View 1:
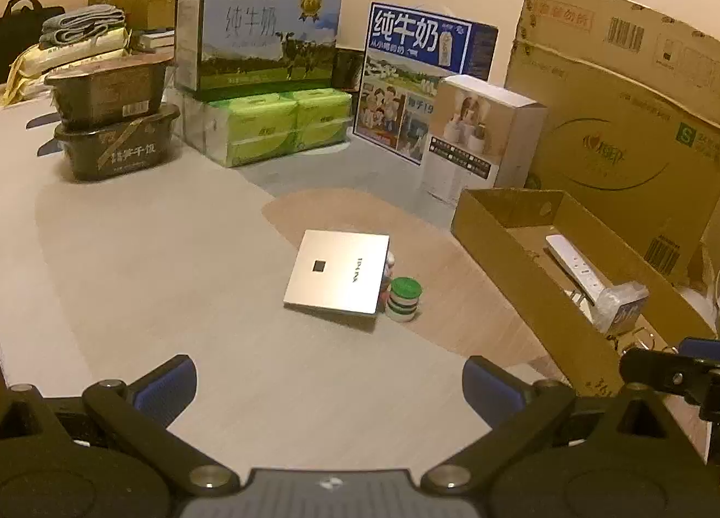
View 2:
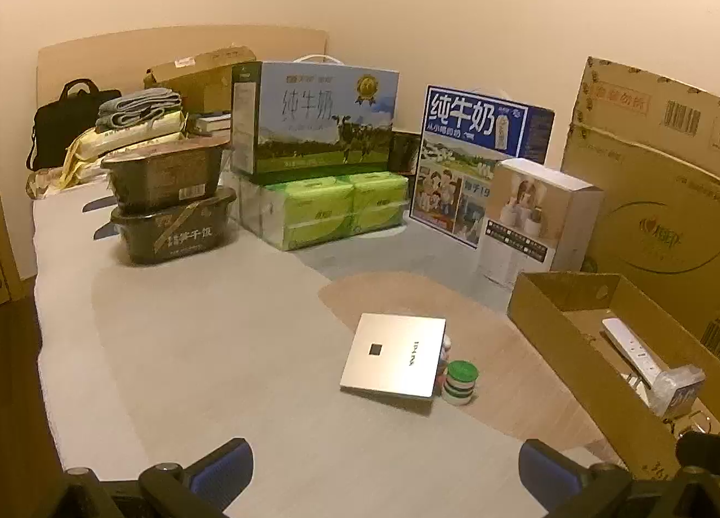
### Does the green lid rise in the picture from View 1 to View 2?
no

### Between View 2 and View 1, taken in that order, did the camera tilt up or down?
down

